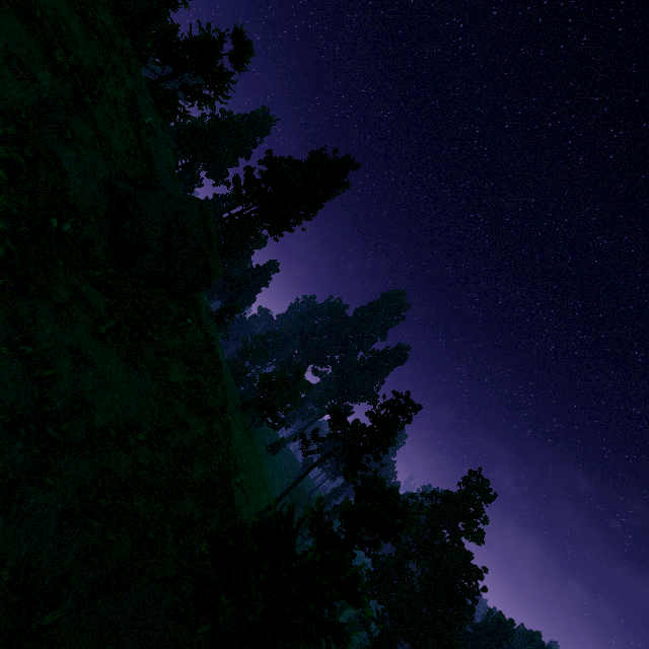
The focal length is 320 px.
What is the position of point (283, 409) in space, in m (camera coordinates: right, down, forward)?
(-9.37, 19.31, 74.00)

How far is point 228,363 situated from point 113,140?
63.5 metres

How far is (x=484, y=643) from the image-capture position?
259ft

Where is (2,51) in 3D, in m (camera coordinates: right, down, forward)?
(-7.88, -6.69, 7.94)

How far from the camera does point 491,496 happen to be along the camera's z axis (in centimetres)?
6294

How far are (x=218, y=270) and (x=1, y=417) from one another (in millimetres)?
10553

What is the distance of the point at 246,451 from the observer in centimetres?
4531

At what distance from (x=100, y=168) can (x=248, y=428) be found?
48.2 m

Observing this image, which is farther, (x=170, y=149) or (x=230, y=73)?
(x=230, y=73)

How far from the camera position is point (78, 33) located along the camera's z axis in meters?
10.0

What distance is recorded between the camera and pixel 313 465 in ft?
129

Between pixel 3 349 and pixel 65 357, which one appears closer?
pixel 3 349

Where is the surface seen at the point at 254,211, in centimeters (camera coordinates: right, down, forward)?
(-888, -1425, 4091)

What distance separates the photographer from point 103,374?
9.59m

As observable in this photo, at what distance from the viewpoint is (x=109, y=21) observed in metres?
11.7

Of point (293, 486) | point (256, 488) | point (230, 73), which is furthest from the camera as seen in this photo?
point (256, 488)

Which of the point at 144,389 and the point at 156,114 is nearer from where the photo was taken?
the point at 144,389

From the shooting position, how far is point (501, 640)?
7869 centimetres

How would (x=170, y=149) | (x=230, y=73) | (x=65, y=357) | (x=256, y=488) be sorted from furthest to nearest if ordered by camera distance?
1. (x=256, y=488)
2. (x=230, y=73)
3. (x=170, y=149)
4. (x=65, y=357)

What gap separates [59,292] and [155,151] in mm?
10770

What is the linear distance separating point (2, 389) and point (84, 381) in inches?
76.3

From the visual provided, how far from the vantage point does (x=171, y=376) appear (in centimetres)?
1288

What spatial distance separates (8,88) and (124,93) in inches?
214
